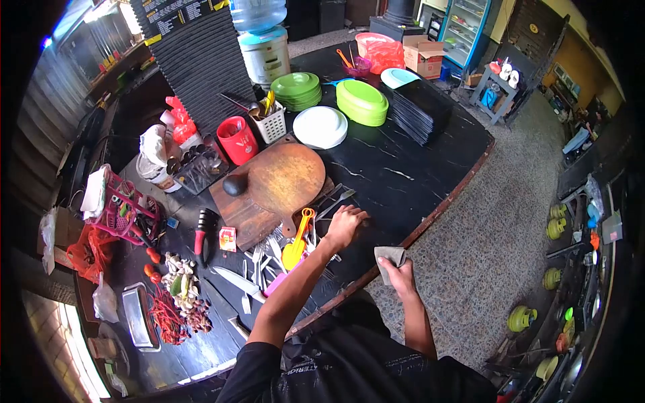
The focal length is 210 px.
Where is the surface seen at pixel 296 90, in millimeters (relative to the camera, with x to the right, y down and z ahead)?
(-125, -486, 816)

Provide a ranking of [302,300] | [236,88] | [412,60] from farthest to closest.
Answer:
[412,60] > [236,88] > [302,300]

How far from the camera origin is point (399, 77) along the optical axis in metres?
0.853

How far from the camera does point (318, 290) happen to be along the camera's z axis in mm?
571

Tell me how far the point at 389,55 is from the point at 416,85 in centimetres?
34.0

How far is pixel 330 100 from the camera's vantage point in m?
0.888

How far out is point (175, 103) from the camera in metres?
0.646

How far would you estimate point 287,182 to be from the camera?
26.11 inches

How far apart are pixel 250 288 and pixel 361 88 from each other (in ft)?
2.751

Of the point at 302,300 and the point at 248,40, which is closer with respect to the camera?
the point at 302,300

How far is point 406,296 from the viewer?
0.424 meters

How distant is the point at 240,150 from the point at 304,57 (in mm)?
867

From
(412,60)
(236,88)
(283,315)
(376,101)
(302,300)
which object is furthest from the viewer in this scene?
(412,60)

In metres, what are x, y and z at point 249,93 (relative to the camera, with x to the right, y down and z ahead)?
(-0.280, -0.395, 0.655)

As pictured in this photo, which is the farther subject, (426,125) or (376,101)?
(376,101)

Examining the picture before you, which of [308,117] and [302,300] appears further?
[308,117]

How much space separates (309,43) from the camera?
2.599m

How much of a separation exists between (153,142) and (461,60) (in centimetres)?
355.7

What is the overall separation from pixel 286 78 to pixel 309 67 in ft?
1.009

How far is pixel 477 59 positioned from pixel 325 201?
3.277 metres

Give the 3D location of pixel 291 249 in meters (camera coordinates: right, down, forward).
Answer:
(-0.099, 0.147, 0.599)

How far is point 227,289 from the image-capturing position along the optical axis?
55.9 cm

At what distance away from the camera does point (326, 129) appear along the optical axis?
2.448ft
